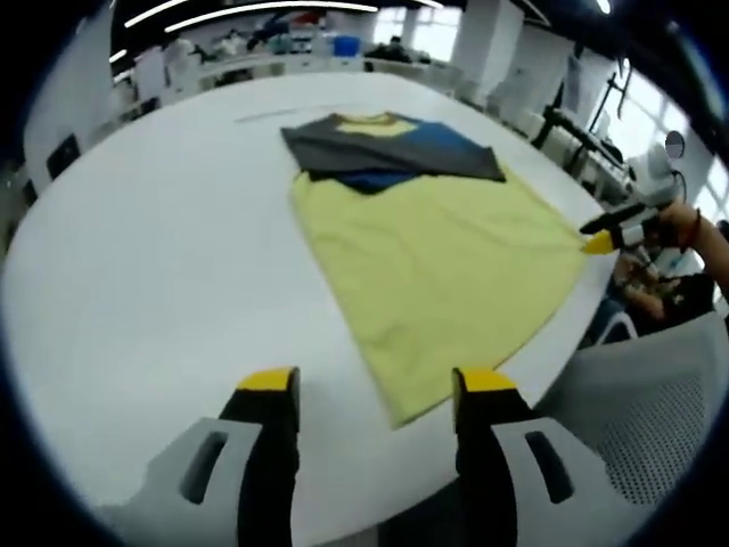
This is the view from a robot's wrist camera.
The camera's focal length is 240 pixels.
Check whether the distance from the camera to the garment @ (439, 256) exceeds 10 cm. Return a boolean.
True

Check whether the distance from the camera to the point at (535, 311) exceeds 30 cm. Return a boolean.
False

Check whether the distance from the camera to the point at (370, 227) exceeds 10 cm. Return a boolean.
True

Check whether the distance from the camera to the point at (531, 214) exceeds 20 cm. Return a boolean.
True

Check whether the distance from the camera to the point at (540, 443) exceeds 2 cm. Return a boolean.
True

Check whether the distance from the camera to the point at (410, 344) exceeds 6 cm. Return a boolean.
True

